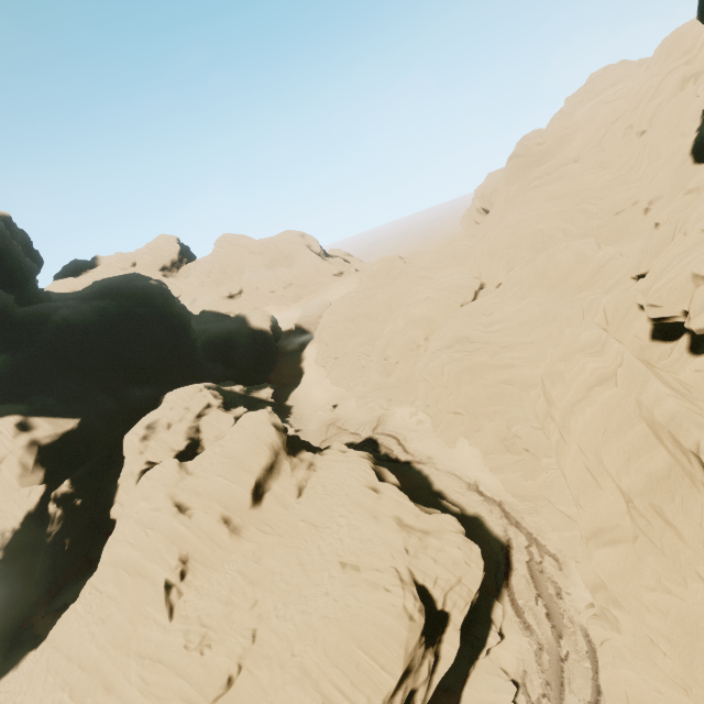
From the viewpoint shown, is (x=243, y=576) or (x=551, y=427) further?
(x=243, y=576)

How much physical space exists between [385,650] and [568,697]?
33.5 feet

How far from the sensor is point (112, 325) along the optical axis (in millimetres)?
52594

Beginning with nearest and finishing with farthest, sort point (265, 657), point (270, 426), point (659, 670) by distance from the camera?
1. point (659, 670)
2. point (265, 657)
3. point (270, 426)

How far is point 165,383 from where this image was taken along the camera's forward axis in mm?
52562

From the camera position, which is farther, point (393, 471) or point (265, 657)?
point (393, 471)

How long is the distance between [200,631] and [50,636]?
14.2m

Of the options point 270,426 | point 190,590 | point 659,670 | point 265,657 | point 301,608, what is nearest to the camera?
point 659,670

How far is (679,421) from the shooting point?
7.61 meters

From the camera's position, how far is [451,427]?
3500 cm

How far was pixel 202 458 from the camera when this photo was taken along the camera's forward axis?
89.2 ft

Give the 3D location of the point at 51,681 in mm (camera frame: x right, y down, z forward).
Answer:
(-15838, 17344, 18531)

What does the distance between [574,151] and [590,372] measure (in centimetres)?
3722

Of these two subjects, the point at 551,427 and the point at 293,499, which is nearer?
the point at 551,427

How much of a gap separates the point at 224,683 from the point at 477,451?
2401cm

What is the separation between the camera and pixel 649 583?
9.42m

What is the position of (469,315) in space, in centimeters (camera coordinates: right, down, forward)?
(1183, -372, 3553)

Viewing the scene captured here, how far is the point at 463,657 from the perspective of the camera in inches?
766

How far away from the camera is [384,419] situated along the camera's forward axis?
43406 millimetres

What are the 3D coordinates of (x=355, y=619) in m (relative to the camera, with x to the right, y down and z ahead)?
(0.18, 12.44, 16.34)

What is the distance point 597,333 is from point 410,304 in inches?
1267

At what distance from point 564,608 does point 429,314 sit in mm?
27369

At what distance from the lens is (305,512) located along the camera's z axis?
23484mm
